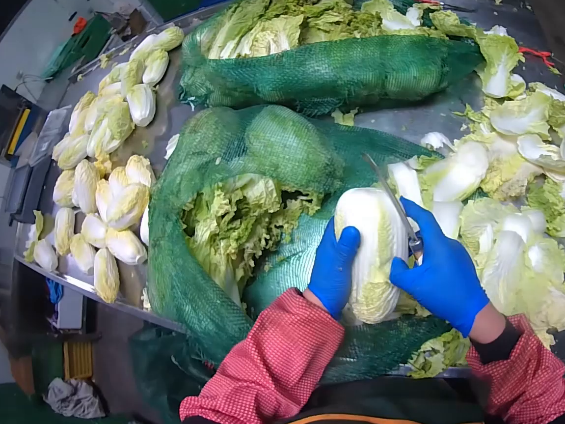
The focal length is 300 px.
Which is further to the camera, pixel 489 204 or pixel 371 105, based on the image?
pixel 371 105

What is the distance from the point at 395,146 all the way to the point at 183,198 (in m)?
0.42

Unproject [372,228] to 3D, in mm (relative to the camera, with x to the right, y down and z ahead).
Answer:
(93, 17, 303)

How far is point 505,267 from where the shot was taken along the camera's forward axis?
35.0cm

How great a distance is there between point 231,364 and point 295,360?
83mm

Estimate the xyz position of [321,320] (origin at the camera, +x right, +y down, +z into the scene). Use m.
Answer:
(0.042, 0.126, 0.330)

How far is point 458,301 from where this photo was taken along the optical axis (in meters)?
0.25

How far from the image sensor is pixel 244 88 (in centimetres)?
60.7

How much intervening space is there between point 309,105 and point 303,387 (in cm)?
50.6

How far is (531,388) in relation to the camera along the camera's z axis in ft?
0.62

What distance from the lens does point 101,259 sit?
0.74m

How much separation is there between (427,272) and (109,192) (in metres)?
0.87

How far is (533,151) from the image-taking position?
1.421ft

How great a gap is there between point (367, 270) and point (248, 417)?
0.731ft

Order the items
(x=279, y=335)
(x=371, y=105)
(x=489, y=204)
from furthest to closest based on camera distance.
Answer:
1. (x=371, y=105)
2. (x=489, y=204)
3. (x=279, y=335)

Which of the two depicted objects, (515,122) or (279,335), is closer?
(279,335)

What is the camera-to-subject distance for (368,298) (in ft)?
1.05

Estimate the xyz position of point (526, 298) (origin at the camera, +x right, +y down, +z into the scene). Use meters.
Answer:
(0.365, 0.128, 0.332)

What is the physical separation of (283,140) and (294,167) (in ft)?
0.18

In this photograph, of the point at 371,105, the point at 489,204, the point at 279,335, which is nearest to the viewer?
the point at 279,335

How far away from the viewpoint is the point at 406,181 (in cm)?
49.0

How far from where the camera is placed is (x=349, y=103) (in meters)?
0.62
